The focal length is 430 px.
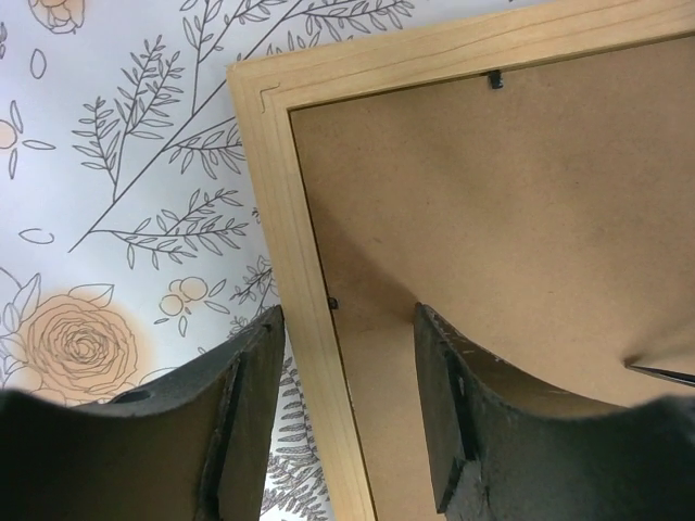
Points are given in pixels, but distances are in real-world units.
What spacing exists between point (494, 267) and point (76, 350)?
0.514 ft

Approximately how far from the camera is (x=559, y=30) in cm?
13.1

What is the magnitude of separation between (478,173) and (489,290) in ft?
0.14

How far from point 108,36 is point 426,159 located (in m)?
0.11

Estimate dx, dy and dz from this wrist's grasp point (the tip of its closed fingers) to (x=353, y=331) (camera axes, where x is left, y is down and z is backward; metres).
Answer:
(-0.002, 0.006, -0.010)

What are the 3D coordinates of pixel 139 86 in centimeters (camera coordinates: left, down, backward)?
(6.8, -5.6, -13.5)

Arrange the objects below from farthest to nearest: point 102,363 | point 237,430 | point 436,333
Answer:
point 102,363 > point 436,333 > point 237,430

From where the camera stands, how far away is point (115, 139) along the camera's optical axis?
0.14 meters

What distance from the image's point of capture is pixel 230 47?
5.27 inches

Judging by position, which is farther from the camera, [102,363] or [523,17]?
[102,363]

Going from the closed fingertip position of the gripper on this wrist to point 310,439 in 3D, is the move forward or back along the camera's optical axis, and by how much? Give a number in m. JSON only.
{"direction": "forward", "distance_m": 0.024}

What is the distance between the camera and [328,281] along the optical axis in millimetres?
154

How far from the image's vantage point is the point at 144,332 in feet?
0.51

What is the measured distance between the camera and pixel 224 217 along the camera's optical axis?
147mm

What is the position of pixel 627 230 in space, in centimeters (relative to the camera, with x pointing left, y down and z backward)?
(-10.0, -1.1, -15.4)

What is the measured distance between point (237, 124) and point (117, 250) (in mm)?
61

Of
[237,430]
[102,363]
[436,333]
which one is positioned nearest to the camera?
[237,430]

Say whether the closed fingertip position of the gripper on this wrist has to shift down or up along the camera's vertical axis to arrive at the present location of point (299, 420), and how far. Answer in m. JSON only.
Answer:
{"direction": "down", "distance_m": 0.044}

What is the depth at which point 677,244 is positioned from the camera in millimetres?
156

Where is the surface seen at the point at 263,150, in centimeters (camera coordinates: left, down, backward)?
(2.9, -3.5, -13.5)

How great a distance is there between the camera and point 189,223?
147 mm

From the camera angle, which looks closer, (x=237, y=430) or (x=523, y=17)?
(x=237, y=430)

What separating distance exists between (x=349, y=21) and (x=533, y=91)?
0.07m

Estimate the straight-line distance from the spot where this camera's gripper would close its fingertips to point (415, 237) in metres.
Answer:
0.04

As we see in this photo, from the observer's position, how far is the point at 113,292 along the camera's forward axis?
0.15 m

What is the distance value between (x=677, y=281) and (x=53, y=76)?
228mm

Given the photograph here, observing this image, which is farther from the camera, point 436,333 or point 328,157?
point 328,157
